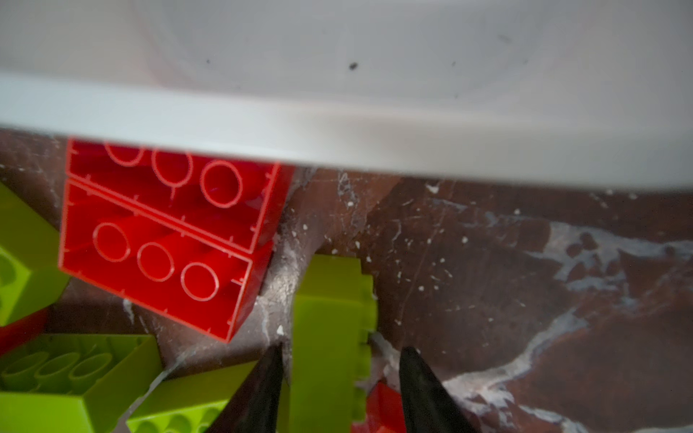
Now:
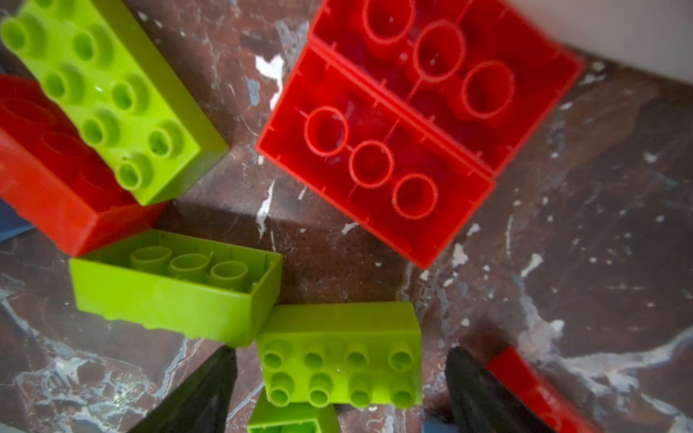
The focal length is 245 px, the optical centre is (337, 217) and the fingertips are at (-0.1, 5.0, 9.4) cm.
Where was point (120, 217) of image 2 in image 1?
out of view
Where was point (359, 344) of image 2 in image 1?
[205, 418]
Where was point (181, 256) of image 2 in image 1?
[53, 359]
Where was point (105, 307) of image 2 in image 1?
out of view
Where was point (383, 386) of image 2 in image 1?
out of view
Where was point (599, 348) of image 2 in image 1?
[461, 369]
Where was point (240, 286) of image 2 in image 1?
[88, 384]
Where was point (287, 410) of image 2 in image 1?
out of view
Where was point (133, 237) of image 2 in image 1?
[17, 348]
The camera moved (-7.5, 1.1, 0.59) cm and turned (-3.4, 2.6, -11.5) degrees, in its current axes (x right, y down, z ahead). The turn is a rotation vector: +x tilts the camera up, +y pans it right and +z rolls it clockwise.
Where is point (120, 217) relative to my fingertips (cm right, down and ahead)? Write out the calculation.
In image 1: out of view, so can't triangulate
Depth ≈ 8.6 cm
Right of the camera = (x - centre x) · depth / focal length = (120 - 337) · 8.6 / 245 = -7.6 cm
Down from the camera = (y - centre y) · depth / focal length = (217 - 217) · 8.6 / 245 = 0.0 cm
Offset = (right, down, depth) - fingertips = (-7.6, 0.0, 8.6) - (-0.1, 5.0, 9.4) = (-7.5, -5.0, -0.8) cm
If I closed now, would that point be between the fingertips? no
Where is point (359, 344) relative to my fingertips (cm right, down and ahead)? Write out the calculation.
In image 1: (205, 418)
Lens distortion: small
With the camera's turn undone = (205, 418) rotated by (3.4, -2.6, 11.5) degrees = (160, 370)
Shift in x = 160 - 359 = -199 px
Pixels from centre = 160 - 337 = -177 px
Depth = (focal length · move right - pixels from centre · move ahead) / shift = (245 · (-7.5) - (-177) · 0.59) / (-199) = (-1837.5 - (-104.43)) / (-199) = -1733.07 / (-199) = 8.7 cm
Right of the camera ≈ 0.8 cm
Down from the camera ≈ 4.2 cm
Offset = (right, down, depth) - fingertips = (0.8, 4.2, 8.7) - (-0.1, 5.0, 9.4) = (0.9, -0.8, -0.7) cm
If I closed now, would that point be between the fingertips? maybe
